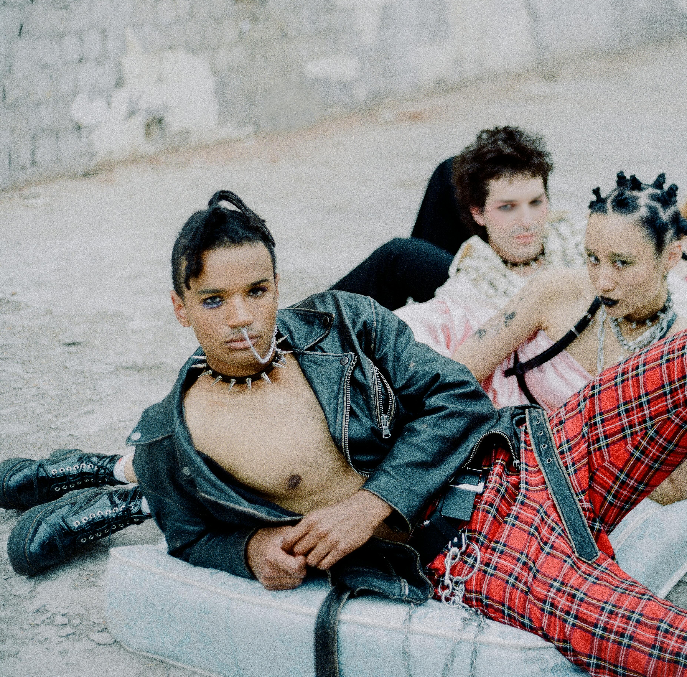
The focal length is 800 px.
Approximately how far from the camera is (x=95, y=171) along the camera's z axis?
25.4 ft

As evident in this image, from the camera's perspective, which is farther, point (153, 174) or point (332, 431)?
point (153, 174)

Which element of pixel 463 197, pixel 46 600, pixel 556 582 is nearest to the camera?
pixel 556 582

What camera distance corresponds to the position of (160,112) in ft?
27.1

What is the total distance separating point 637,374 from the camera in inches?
86.1

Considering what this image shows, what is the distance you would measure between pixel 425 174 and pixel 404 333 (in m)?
5.94

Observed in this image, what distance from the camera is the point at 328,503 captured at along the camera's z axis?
2255 millimetres

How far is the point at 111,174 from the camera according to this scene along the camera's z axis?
7.76 metres

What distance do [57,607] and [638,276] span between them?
83.6 inches

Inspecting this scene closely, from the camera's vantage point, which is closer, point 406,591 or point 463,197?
point 406,591

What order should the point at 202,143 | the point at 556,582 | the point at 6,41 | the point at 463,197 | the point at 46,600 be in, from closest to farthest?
1. the point at 556,582
2. the point at 46,600
3. the point at 463,197
4. the point at 6,41
5. the point at 202,143

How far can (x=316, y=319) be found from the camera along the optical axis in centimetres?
249

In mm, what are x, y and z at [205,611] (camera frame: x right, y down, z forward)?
(-378, 749, 2202)

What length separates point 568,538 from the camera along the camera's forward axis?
6.91ft

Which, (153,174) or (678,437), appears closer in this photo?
(678,437)

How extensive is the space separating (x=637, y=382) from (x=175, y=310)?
130 cm

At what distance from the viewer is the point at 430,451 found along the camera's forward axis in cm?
223

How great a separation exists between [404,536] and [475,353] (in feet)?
2.67

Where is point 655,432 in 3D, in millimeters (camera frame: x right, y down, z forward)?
(834, 250, 2141)

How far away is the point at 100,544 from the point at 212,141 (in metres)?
6.69

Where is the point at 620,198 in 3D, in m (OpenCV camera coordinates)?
(0.90, -0.45, 2.60)

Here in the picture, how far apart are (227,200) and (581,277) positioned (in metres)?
1.29

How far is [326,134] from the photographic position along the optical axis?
9.79 m
